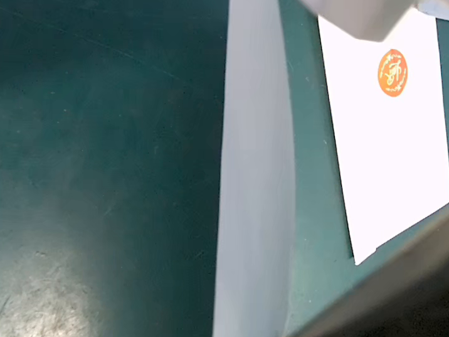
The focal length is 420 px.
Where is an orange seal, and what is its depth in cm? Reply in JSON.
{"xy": [392, 73], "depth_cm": 28.4}
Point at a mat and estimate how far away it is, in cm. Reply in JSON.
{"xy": [21, 334], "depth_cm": 17.5}
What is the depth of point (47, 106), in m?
0.174
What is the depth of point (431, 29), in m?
0.302
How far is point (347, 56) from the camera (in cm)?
25.9
